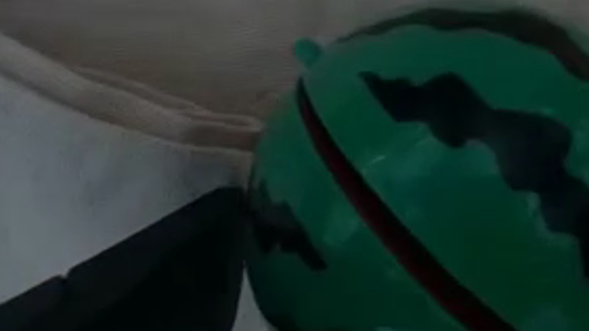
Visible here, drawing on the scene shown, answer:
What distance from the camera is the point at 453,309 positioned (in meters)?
0.07

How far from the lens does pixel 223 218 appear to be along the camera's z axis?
0.10 m

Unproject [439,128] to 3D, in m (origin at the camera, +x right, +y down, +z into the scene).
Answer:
(0.016, -0.004, 0.074)

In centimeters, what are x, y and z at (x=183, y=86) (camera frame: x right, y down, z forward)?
(-1.8, -1.3, 11.9)

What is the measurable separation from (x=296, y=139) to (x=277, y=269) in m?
0.02

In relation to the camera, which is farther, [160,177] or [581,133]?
[160,177]

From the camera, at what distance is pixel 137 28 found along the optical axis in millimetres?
117

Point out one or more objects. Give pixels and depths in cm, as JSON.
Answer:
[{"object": "dark-green striped ball", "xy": [464, 221], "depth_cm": 7.4}]

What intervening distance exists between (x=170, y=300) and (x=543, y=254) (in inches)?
1.70

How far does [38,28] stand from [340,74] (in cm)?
5.9

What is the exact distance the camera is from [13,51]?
3.93 inches

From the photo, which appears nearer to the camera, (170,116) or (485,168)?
(485,168)

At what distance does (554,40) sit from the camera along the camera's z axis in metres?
0.08

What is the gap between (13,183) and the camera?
109 mm

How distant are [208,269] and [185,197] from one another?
0.067 ft

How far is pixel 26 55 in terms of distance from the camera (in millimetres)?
100

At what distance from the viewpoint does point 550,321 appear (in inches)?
2.95
